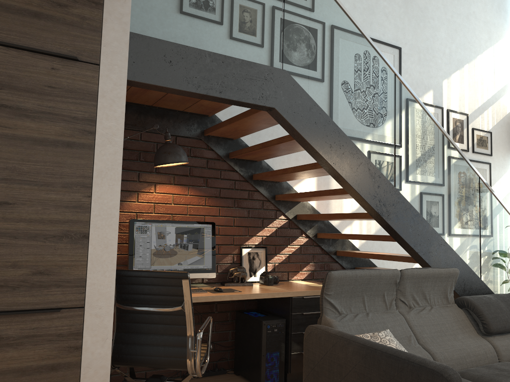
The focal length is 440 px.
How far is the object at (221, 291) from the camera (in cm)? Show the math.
Endpoints: (206, 291), (238, 290)
Actual span ≈ 25.1 cm
Span in pixels = √((238 − 206)² + (291 − 290)²) = 32 px
Distance from the camera = focal length × actual span / span in pixels = 440 × 25.1 / 32 = 345.1 cm
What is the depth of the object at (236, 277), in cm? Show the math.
Endpoints: (220, 282), (252, 282)
Actual span ≈ 27.0 cm
Span in pixels = 252 − 220 = 32 px
Distance from the camera = focal length × actual span / span in pixels = 440 × 27.0 / 32 = 371.2 cm
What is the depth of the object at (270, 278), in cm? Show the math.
Endpoints: (259, 278), (278, 278)
Actual span ≈ 17.1 cm
Span in pixels = 278 − 259 = 19 px
Distance from the camera = focal length × actual span / span in pixels = 440 × 17.1 / 19 = 396.0 cm
